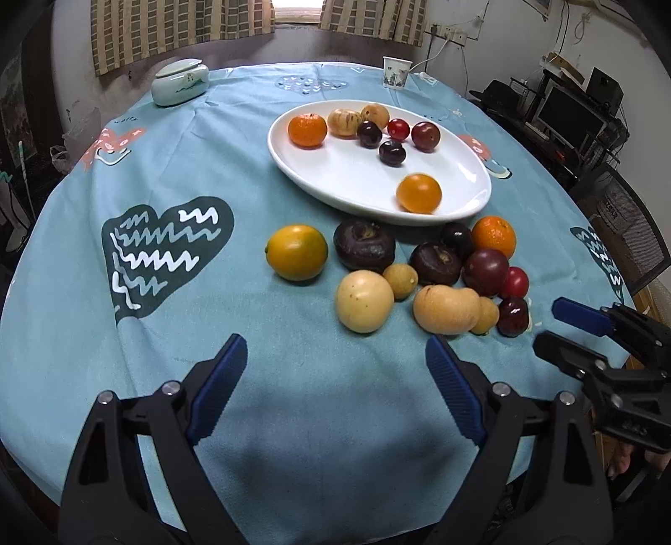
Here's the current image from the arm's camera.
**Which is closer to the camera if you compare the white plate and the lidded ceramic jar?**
the white plate

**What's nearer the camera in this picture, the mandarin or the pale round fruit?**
the pale round fruit

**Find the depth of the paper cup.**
47.8 cm

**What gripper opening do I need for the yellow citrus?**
4.1 cm

